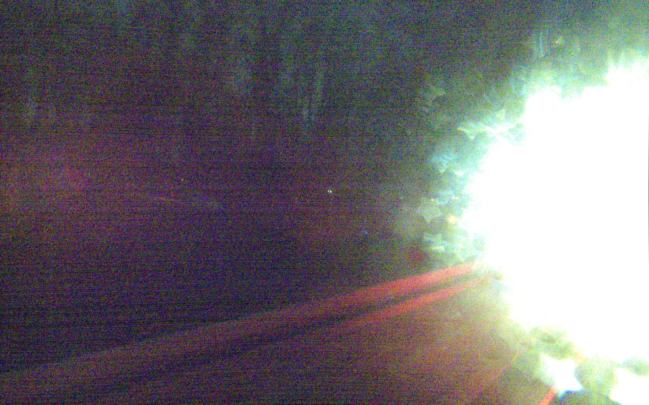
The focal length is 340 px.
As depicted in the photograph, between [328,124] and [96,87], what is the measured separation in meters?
3.83

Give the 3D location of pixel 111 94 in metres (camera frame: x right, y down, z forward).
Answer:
(-2.83, -1.36, 4.56)

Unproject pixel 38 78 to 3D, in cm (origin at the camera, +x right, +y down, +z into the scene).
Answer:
(-331, -136, 393)

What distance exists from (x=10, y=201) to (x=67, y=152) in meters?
0.75

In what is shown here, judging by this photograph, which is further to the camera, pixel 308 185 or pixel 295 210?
pixel 308 185

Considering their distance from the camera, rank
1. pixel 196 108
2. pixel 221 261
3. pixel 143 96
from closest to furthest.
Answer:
pixel 143 96 → pixel 196 108 → pixel 221 261

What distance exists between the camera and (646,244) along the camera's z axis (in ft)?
40.2

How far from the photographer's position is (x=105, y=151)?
4.27 metres

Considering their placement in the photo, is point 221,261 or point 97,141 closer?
point 97,141

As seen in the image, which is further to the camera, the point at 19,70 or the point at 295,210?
the point at 295,210

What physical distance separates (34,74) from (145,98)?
1.06 meters

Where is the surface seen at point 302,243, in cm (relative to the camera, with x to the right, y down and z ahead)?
(-29, 69, 538)

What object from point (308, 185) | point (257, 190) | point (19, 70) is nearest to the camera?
point (19, 70)

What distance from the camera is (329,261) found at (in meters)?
25.4

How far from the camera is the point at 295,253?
71.5ft

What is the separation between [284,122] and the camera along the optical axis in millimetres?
6450

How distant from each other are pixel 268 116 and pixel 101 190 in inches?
99.9

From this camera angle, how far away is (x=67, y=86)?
418cm

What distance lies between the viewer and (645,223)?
70.2ft

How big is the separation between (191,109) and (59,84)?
1.56 meters

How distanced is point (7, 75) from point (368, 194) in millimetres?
5300

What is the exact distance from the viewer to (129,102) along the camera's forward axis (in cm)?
490

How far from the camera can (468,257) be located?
30.4ft
